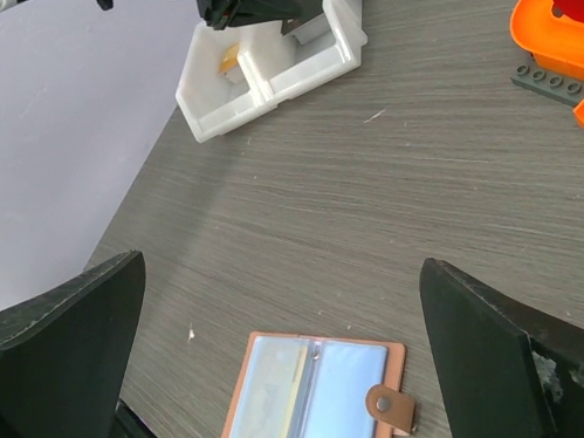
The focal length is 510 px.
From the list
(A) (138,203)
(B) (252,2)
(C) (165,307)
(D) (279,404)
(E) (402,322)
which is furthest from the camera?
(A) (138,203)

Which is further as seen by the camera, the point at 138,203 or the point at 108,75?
the point at 108,75

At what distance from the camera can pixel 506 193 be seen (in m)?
0.37

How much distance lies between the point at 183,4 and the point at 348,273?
0.64 metres

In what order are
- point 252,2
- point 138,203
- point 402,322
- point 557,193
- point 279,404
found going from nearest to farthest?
1. point 557,193
2. point 402,322
3. point 279,404
4. point 252,2
5. point 138,203

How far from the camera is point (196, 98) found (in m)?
0.65

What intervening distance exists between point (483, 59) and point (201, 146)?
39.2cm

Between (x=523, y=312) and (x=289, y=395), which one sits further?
(x=289, y=395)

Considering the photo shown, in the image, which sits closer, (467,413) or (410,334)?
(467,413)

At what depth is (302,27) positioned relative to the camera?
61.6 cm

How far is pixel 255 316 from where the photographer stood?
0.48 metres

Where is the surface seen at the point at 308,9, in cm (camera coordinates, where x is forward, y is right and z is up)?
(61.5, 2.0, 25.6)

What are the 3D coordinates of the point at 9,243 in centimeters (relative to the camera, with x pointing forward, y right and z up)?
(75.8, -42.7, -3.6)

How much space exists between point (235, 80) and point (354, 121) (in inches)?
10.03

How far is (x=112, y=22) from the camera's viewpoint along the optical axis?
788 millimetres

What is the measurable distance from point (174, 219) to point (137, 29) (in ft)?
1.18

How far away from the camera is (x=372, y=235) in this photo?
1.429 feet

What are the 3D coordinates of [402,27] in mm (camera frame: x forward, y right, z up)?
(539, 118, 205)

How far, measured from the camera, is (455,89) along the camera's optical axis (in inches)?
17.74

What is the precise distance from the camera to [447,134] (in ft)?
1.42

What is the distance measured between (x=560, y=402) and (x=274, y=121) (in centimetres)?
56.4

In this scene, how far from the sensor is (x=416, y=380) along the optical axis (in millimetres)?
353
